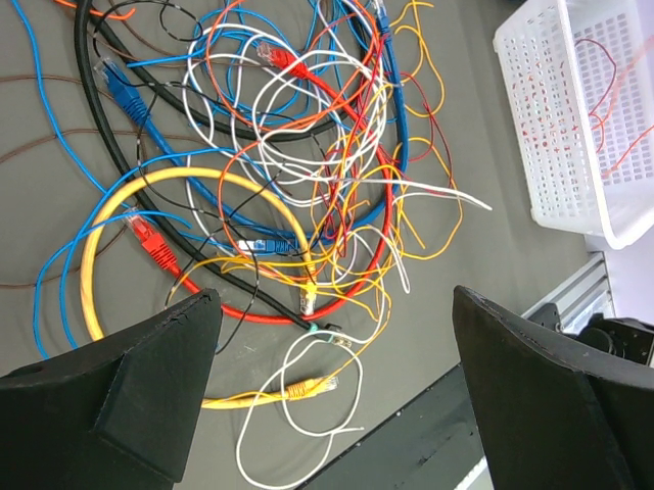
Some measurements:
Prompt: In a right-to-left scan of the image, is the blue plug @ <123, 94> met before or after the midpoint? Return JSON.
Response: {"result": "after"}

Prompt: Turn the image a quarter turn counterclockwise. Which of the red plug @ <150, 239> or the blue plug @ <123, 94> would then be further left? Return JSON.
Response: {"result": "the blue plug"}

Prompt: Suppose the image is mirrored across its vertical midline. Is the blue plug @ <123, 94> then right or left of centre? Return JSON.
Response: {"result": "right"}

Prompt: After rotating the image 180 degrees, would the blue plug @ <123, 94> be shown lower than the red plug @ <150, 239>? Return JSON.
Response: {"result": "yes"}

